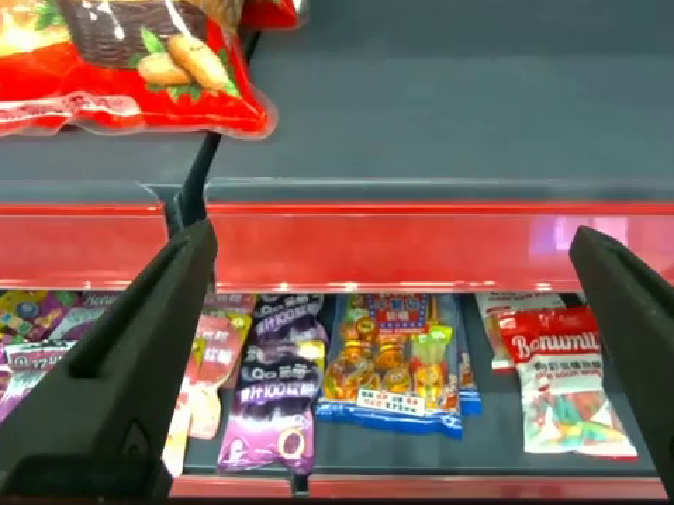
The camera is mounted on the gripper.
[INFO] depth of the surface at column 636, row 273: 0.10 metres
[INFO] the surface at column 199, row 419–the surface at column 165, row 405 distance: 0.41 metres
[INFO] the surface at column 165, row 405/the surface at column 322, row 241 closer to camera: the surface at column 165, row 405
[INFO] the surface at column 199, row 419/the surface at column 349, row 163 closer to camera: the surface at column 349, row 163
